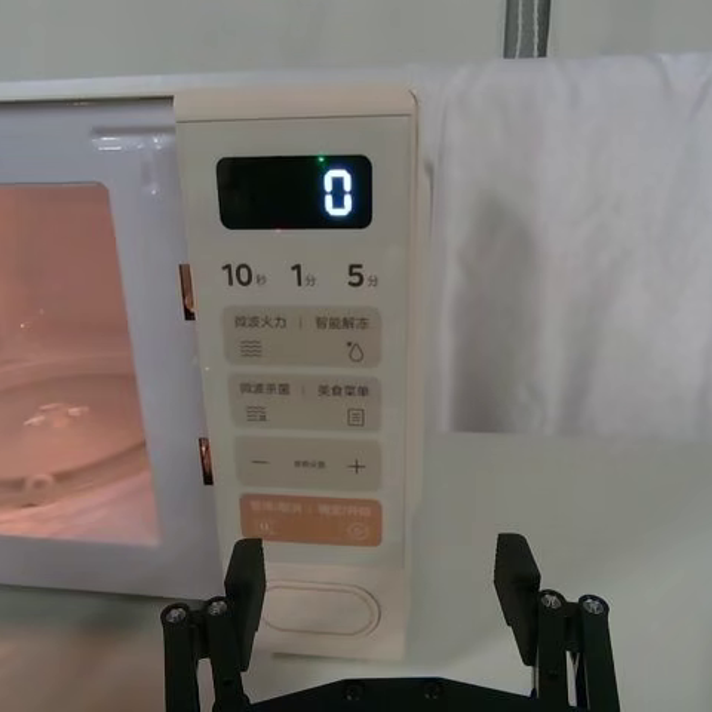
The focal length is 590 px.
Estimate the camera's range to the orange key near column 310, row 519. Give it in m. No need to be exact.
Approx. 0.24 meters
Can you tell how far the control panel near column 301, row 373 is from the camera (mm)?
Approx. 219 millimeters
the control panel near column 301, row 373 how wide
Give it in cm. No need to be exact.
Approx. 8 centimeters
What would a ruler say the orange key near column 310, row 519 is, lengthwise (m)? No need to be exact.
Approx. 0.06 meters
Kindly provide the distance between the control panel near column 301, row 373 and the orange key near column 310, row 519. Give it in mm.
Approx. 65 millimeters
